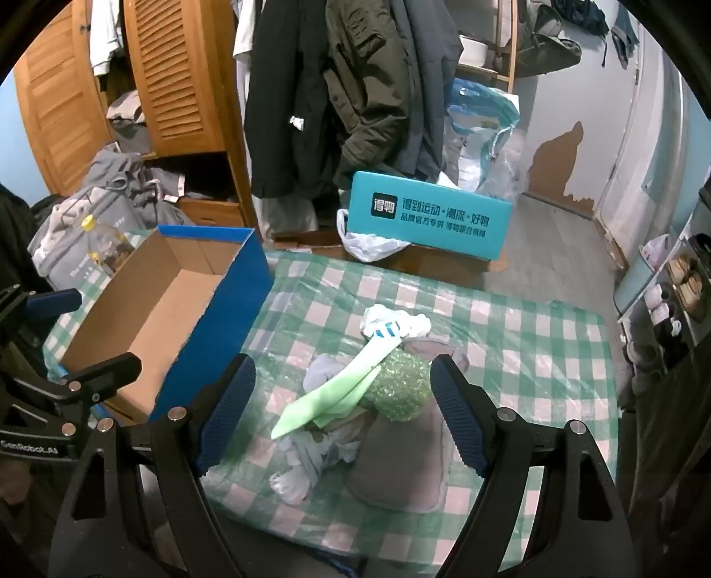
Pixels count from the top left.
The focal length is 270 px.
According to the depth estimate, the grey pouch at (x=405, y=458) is twenty-five centimetres from the camera.
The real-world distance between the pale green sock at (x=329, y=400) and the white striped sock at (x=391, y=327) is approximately twelve centimetres.
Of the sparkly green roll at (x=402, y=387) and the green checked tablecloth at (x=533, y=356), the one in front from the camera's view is the sparkly green roll.
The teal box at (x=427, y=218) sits fifty-three centimetres from the camera.
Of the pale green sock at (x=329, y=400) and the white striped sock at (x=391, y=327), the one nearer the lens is the pale green sock.
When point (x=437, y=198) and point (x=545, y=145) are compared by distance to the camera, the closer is point (x=437, y=198).
